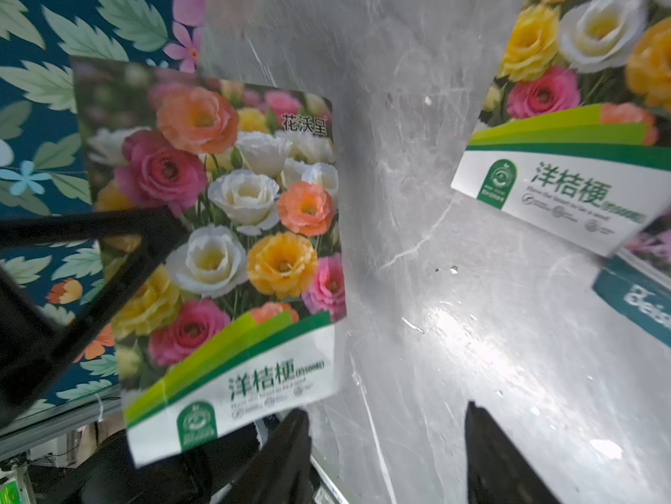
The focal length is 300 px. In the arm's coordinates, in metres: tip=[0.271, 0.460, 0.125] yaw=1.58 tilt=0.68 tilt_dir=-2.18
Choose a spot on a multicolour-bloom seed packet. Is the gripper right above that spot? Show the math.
Multicolour-bloom seed packet: pixel (227, 255)
Going straight down, the gripper lands at: (474, 329)
Offset right in the picture ≈ -0.097 m
Offset up in the picture ≈ 0.046 m
Picture right, in the arm's axes = (cos(yaw), sin(yaw)) = (cos(1.58), sin(1.58)) = (-0.009, 1.000)
Picture up, in the arm's axes = (-sin(yaw), cos(yaw)) = (-1.000, -0.009)
Move = offset right × picture right + offset up × picture up = -0.097 × (-0.009, 1.000) + 0.046 × (-1.000, -0.009) = (-0.045, -0.097) m
Goal = tip + move = (0.271, 0.460) + (-0.045, -0.097) = (0.226, 0.363) m
Distance to move = √((-0.045)² + (-0.097)²) = 0.107 m
Lined up (within 0.02 m)? 0.107 ≥ 0.02, so no
